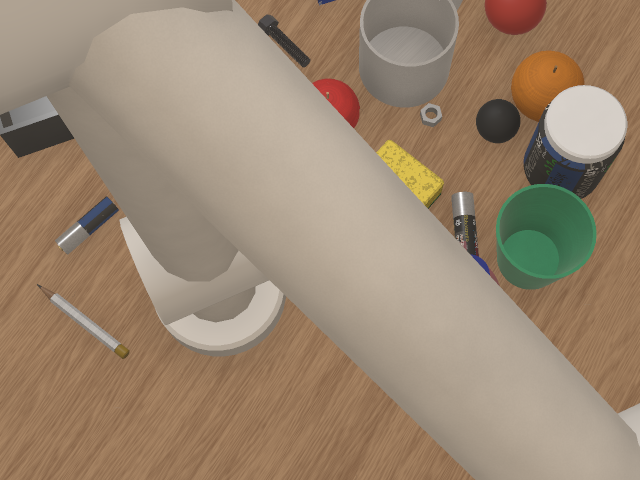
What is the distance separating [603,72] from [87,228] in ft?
1.749

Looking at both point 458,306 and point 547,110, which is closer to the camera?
point 458,306

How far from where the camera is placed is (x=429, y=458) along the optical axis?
2.990 ft

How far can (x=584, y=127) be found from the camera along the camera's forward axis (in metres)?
0.885

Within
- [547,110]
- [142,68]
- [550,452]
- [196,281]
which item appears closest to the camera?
[142,68]

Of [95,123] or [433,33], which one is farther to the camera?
[433,33]

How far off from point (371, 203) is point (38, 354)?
0.621 m

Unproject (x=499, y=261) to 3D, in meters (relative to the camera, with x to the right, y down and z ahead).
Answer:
(0.165, 0.020, 0.934)

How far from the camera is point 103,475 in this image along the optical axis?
0.914 metres

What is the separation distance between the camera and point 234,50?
1.263 ft

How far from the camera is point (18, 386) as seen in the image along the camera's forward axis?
940 millimetres

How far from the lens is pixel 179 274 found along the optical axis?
0.764m

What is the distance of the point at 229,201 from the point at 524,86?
62.1cm

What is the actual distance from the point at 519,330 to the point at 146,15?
20.8 cm

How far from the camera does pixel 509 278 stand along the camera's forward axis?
942mm

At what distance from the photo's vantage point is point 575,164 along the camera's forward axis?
894 millimetres

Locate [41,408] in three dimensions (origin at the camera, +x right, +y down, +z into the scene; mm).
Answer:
(-256, 155, 933)
